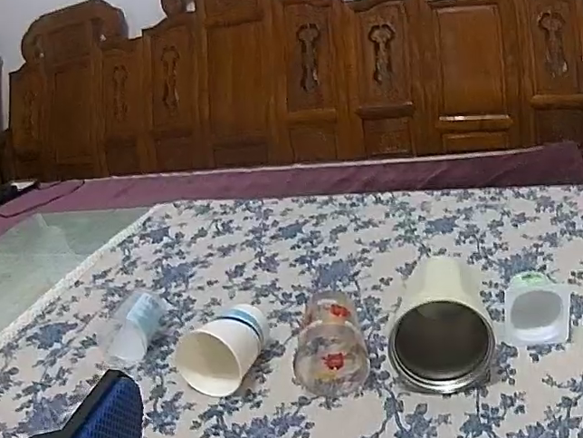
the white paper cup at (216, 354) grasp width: 2.4 in
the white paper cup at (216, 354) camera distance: 19.2 in
